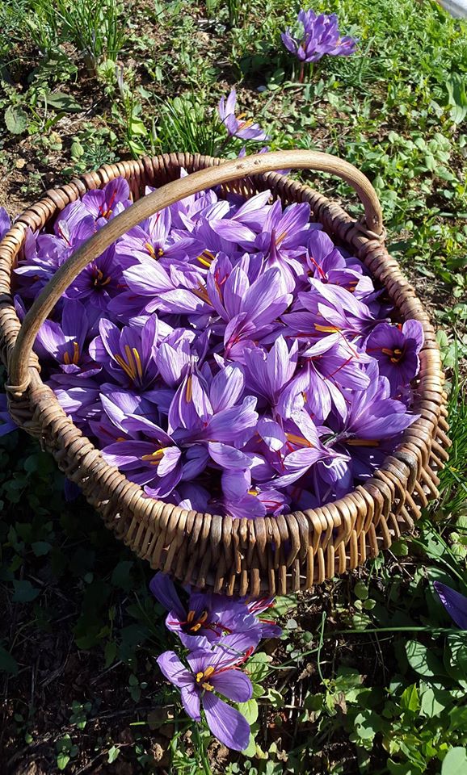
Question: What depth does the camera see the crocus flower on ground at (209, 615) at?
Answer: 23.2 in

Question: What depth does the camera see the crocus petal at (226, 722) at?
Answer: 22.5 in

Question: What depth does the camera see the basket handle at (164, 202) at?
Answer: 21.2 in

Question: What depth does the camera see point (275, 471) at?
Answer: 22.8 in

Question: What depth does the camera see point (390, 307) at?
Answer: 25.8 in

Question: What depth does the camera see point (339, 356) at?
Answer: 23.6 in

